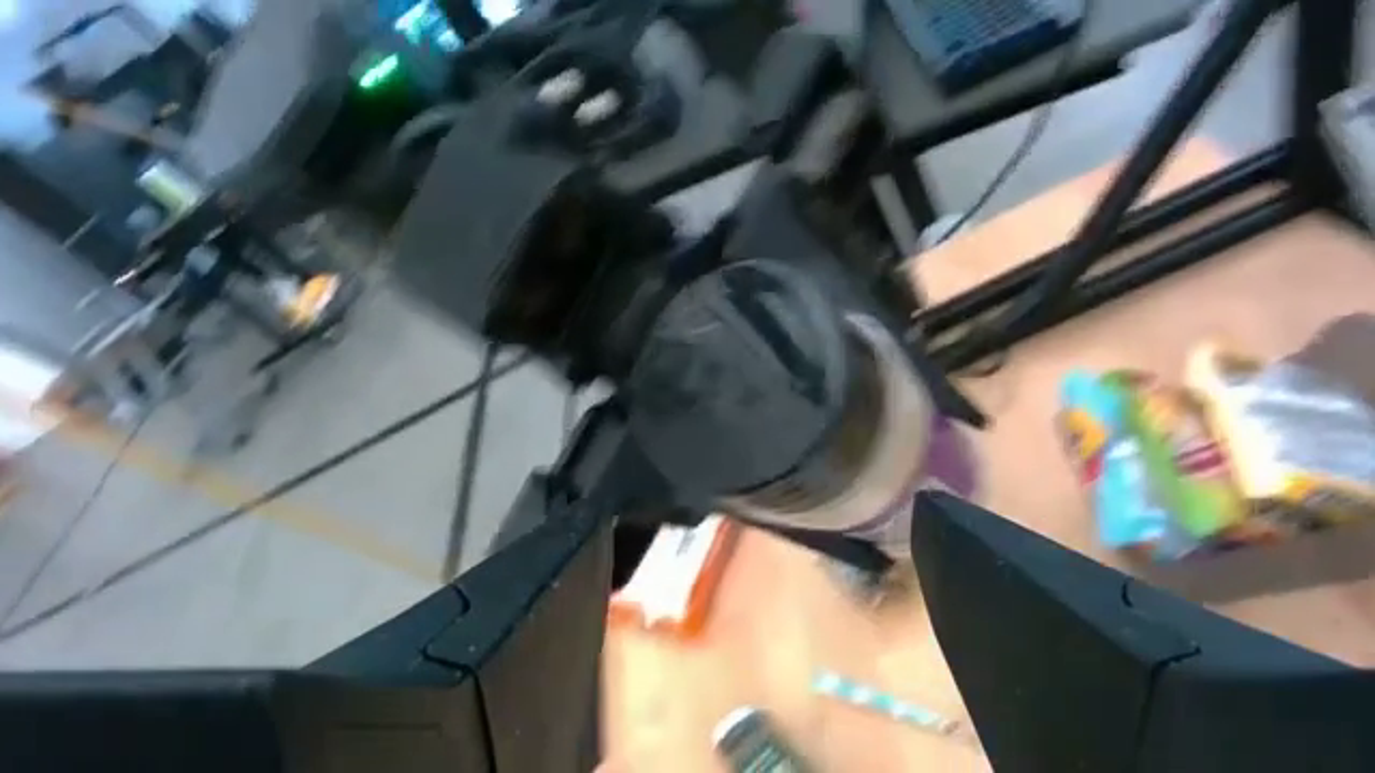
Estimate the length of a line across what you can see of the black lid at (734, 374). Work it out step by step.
Actual size ≈ 4.0 cm
Edges: (671, 300), (805, 457)
Size in pixels = √((805 − 671)² + (457 − 300)²) = 206 px
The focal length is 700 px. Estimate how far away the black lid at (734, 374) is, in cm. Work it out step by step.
Depth = focal length × actual size / size in pixels = 700 × 4.0 / 206 = 13.6 cm
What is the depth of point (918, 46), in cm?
86.4
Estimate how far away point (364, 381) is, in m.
3.55
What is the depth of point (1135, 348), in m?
0.58
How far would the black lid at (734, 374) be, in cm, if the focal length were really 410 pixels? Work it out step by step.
Depth = focal length × actual size / size in pixels = 410 × 4.0 / 206 = 8.0 cm
